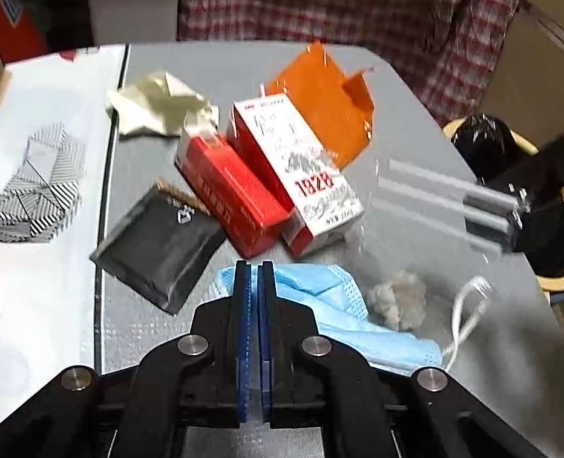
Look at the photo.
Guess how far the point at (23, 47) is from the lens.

414mm

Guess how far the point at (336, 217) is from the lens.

247mm

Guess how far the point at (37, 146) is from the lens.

266mm

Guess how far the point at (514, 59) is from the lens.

578mm

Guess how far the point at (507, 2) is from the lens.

532mm

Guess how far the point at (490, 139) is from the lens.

411mm

